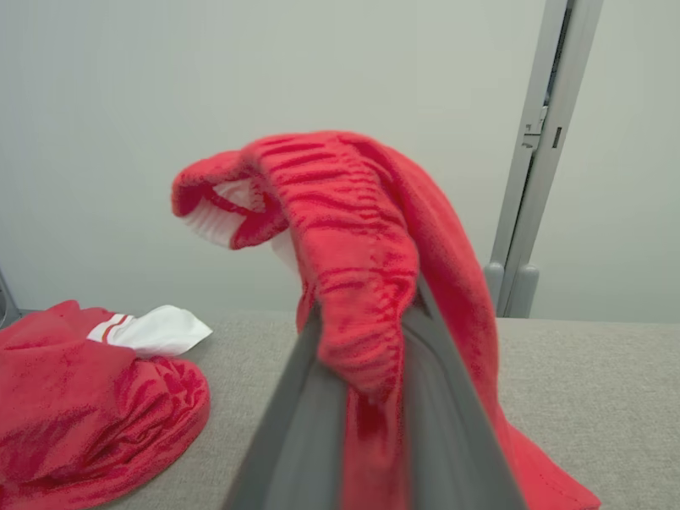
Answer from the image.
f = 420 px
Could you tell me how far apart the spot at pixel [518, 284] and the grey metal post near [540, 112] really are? 326 millimeters
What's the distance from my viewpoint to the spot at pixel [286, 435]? 62 millimeters
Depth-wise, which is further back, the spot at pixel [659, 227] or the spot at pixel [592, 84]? the spot at pixel [659, 227]
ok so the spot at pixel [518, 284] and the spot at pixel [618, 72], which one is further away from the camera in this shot the spot at pixel [518, 284]
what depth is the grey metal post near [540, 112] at 616 millimeters
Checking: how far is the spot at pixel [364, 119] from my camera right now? 640 millimeters
